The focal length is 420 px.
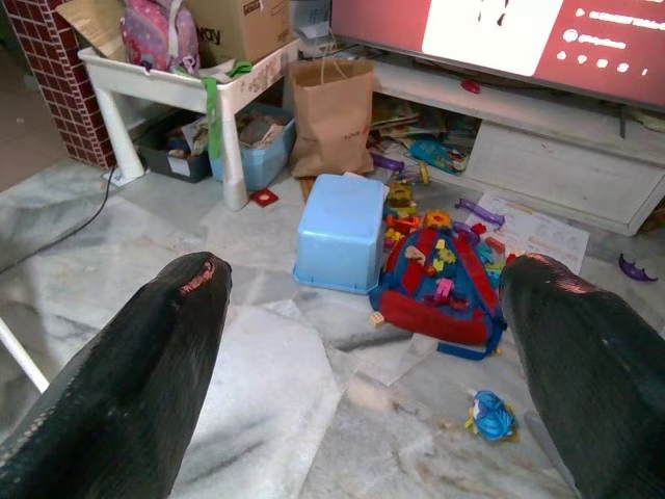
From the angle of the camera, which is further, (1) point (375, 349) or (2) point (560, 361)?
(1) point (375, 349)

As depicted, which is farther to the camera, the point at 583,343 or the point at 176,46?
the point at 176,46

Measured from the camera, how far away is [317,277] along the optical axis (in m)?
1.09

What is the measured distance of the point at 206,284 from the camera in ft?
0.28

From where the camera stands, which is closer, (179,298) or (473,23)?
(179,298)

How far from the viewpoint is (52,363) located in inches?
36.05

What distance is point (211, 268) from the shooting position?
0.09 metres

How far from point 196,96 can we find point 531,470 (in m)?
1.15

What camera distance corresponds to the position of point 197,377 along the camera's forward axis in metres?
0.08

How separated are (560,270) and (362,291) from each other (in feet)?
3.31

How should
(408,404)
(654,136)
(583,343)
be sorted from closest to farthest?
(583,343) < (408,404) < (654,136)

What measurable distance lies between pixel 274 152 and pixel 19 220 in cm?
78.9

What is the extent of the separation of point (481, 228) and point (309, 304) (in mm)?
600

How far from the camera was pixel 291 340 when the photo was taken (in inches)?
38.90

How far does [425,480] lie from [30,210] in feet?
4.36

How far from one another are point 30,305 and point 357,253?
0.81 m

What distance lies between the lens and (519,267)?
97 mm

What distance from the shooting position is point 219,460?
0.80m

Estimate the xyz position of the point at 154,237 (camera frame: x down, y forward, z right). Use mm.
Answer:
(-23, 1231, -515)

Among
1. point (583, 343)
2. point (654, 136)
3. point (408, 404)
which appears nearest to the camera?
point (583, 343)

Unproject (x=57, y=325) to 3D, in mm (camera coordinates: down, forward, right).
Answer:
(189, 989, -642)

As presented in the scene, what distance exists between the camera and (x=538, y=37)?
1258 mm

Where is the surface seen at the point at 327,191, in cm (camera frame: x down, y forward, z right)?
(-14.3, 112.6, -0.8)
